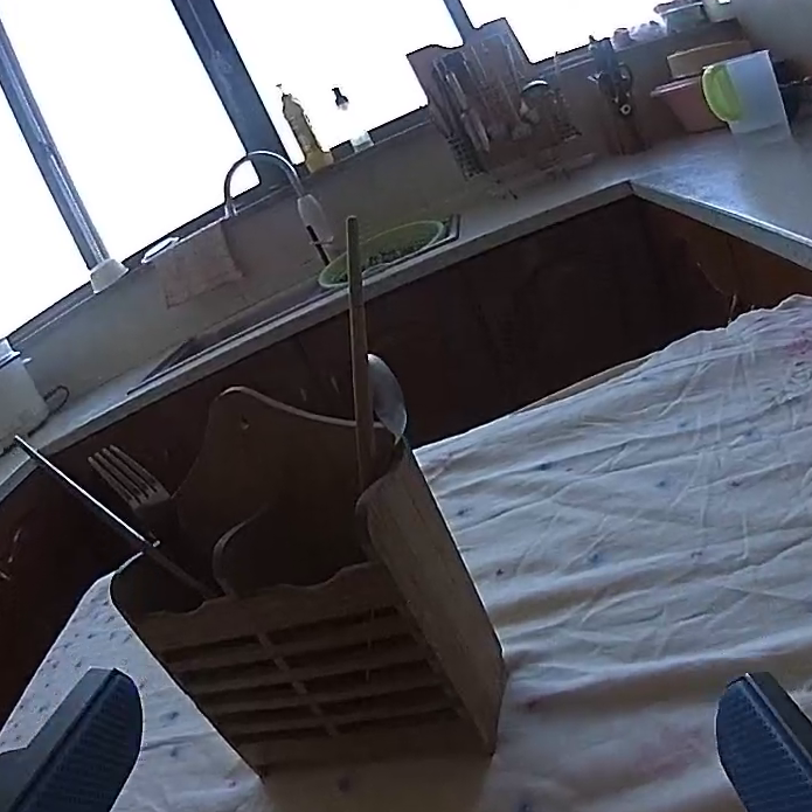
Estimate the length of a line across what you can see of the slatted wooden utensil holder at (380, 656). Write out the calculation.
True size ~ 18.9 cm
Edges: (200, 455), (449, 753)
Size in the image = sqrt((449 - 200)**2 + (753 - 455)**2) = 388 px
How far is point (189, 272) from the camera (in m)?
1.876
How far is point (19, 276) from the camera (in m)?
2.102
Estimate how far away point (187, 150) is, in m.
1.934
